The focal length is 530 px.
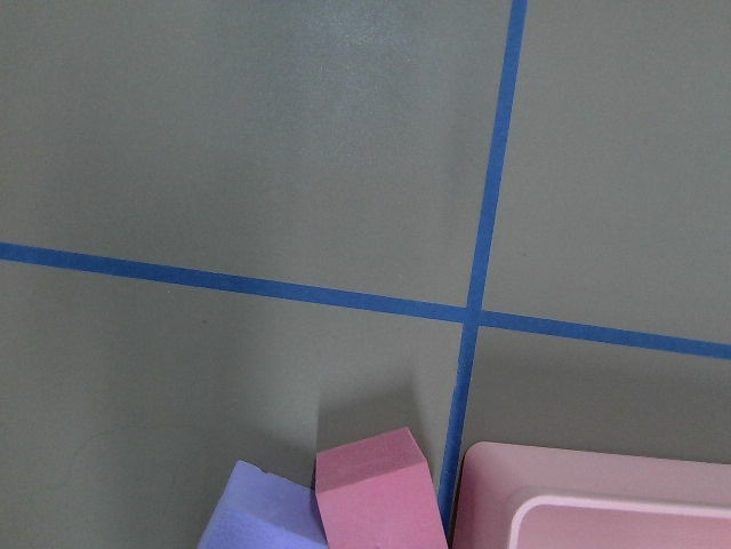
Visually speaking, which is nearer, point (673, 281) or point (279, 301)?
point (279, 301)

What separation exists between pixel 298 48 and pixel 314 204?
3.67 inches

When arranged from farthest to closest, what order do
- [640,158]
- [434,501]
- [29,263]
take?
[640,158] → [29,263] → [434,501]

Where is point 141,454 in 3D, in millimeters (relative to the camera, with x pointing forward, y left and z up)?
(315, 135, -109)

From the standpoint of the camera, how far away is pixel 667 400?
1.134 ft

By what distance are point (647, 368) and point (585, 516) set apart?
0.103 m

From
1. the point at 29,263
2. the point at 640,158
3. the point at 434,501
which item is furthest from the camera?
the point at 640,158

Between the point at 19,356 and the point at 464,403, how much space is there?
268 millimetres

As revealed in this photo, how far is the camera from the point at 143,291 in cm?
31.2

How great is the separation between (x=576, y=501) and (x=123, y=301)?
0.863 ft

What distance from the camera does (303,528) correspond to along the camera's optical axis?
273mm

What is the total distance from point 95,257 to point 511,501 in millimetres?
262

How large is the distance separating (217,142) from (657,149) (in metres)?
0.277

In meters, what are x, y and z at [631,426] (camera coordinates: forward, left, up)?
(0.344, -0.173, -0.100)

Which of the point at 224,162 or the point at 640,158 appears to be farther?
the point at 640,158

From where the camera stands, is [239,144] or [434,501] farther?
[239,144]

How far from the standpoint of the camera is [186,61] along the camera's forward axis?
0.310m

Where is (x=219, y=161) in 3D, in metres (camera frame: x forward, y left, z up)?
(0.314, 0.087, 0.066)

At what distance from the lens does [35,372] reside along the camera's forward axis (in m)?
0.308

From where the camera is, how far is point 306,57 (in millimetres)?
317

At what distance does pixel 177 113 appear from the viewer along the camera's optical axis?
31.1cm

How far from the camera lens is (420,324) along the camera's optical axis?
1.078 feet

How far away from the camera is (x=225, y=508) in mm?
262
